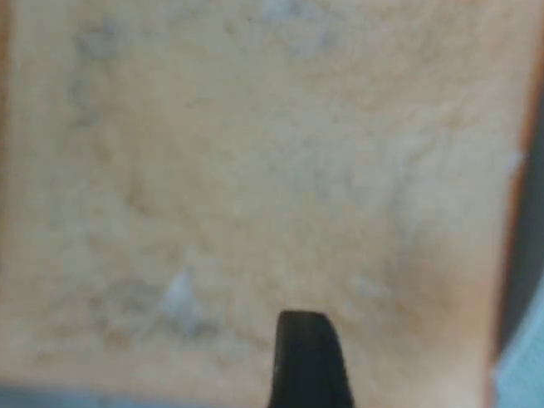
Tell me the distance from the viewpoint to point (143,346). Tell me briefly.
The depth of point (143,346) is 17.4 centimeters.

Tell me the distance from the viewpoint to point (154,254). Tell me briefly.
The depth of point (154,254) is 17.2 centimeters.

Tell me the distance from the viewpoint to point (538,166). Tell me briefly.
The depth of point (538,166) is 17.7 centimeters.

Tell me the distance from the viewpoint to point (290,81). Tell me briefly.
The depth of point (290,81) is 16.2 centimeters.

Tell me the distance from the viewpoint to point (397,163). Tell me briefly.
The depth of point (397,163) is 16.1 centimeters.

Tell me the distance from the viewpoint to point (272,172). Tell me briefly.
The depth of point (272,172) is 16.5 centimeters.

